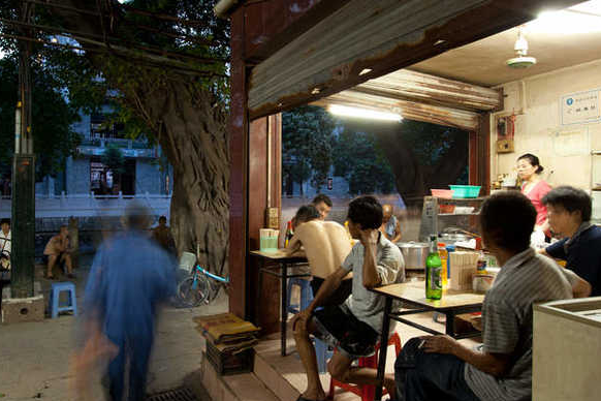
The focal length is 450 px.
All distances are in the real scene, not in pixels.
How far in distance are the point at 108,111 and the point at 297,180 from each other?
1459cm

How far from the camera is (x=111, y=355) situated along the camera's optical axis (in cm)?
390

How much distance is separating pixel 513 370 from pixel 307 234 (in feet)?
8.57

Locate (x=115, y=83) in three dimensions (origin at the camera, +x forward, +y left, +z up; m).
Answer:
(9.32, 4.00, 2.52)

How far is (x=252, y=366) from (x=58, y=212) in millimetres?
21804

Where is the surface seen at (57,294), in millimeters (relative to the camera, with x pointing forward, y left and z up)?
(7723, 4404, -1692)

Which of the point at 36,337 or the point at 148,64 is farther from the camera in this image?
the point at 148,64

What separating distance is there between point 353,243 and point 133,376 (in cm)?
253

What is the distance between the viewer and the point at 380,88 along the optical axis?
7116 millimetres

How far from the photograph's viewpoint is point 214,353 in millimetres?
4945

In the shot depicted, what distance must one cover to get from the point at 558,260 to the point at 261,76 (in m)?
3.37

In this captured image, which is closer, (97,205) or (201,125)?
(201,125)

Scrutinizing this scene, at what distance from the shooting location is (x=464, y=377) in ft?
8.70

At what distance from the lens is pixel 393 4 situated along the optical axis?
2946 mm

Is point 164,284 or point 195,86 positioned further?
point 195,86

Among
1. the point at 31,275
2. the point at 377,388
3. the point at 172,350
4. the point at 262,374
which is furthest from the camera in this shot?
the point at 31,275

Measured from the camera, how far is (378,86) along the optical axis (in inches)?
278

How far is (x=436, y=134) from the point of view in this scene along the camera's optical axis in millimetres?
15005

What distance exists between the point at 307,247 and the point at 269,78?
1807 millimetres

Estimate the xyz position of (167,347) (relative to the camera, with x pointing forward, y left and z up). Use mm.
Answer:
(6434, 1952, -2148)

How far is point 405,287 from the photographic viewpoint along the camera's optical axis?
3.63m

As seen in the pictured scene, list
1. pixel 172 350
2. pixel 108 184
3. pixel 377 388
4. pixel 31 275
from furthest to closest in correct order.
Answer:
1. pixel 108 184
2. pixel 31 275
3. pixel 172 350
4. pixel 377 388

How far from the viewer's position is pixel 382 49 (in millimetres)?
3006
